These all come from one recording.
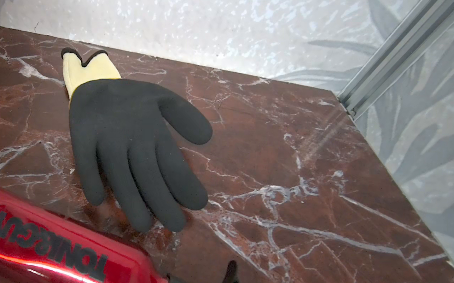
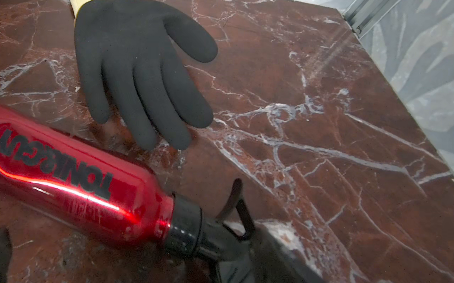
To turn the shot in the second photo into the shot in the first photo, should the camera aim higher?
Yes.
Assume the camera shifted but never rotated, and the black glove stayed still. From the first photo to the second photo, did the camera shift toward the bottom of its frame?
Yes.
